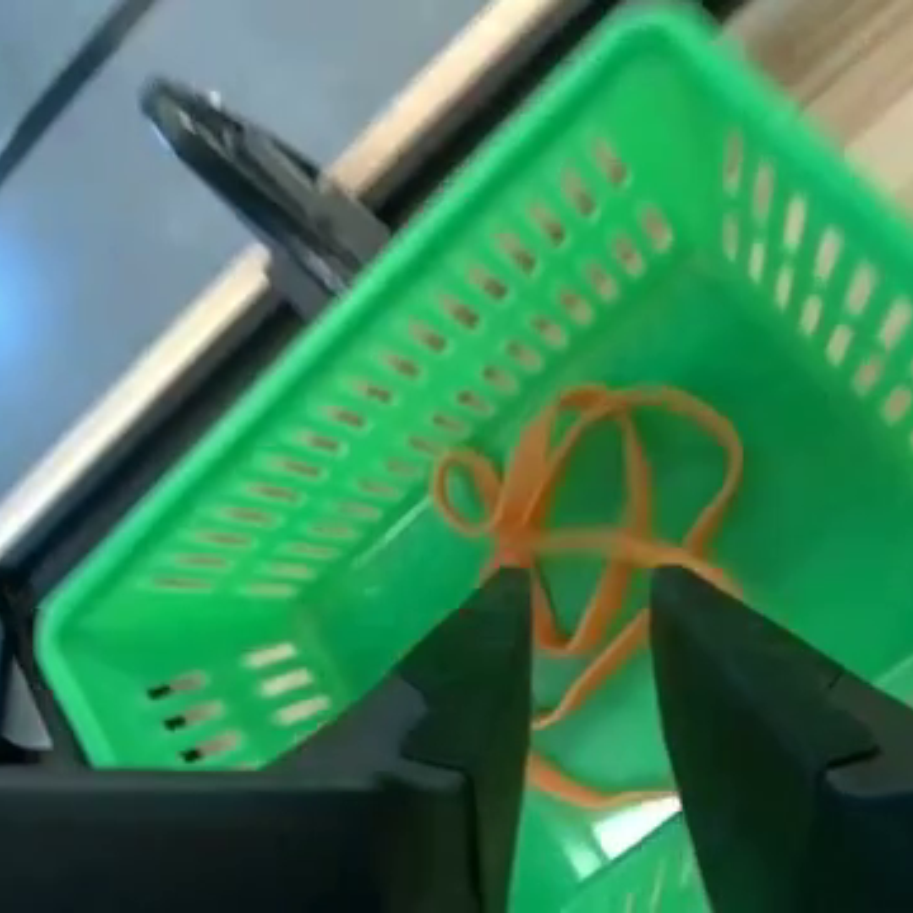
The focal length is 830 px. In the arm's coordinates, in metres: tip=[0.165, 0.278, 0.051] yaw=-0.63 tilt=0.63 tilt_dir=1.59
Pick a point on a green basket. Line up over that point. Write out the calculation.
Green basket: at (774, 483)
Where the gripper would land: (692, 597)
Gap right in the picture ≈ 0.016 m
Gap up in the picture ≈ 0.022 m
Picture right, in the arm's axes = (cos(yaw), sin(yaw)) = (cos(-0.63), sin(-0.63)) = (0.808, -0.589)
Picture up, in the arm's axes = (-sin(yaw), cos(yaw)) = (0.589, 0.808)
Move = gap right * picture right + gap up * picture up = 0.016 * (0.808, -0.589) + 0.022 * (0.589, 0.808) = (0.026, 0.008) m
New position = tip + move = (0.165, 0.278) + (0.026, 0.008) = (0.191, 0.286) m
Length of the move = sqrt(0.026^2 + 0.008^2) = 0.027 m
Lined up before moving (within 0.02 m)? 0.027 >= 0.02, so no
